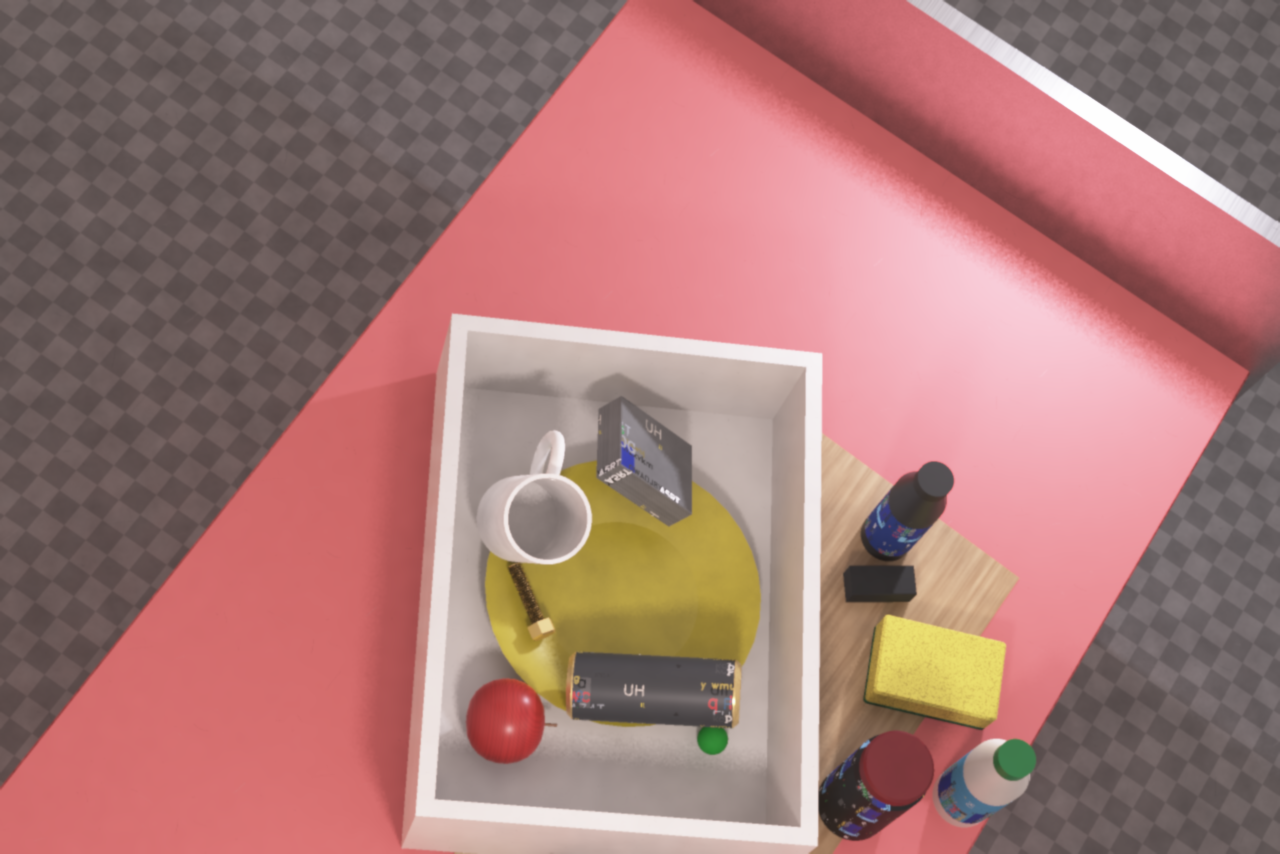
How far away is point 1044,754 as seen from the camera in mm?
2666

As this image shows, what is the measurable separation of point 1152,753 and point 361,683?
3.827ft

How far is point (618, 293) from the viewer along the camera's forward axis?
202.6 centimetres

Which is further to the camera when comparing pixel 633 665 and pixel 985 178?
pixel 985 178

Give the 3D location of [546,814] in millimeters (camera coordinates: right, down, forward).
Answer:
(-68, 284, 1728)

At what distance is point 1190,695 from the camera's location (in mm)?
2724

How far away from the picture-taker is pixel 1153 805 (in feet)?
8.751

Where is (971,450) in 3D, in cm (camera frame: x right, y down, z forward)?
(28.6, 2.0, 203.3)

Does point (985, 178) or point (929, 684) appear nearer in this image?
point (929, 684)

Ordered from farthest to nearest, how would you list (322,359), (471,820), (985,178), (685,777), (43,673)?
(322,359)
(43,673)
(985,178)
(685,777)
(471,820)

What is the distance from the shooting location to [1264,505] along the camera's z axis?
9.290 ft

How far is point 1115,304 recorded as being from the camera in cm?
211.1

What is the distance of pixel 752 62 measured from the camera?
213.4cm

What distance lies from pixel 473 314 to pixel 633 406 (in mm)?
185

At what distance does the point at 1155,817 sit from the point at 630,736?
99.7cm

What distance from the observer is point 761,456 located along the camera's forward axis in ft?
6.531

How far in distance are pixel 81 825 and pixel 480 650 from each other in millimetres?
335
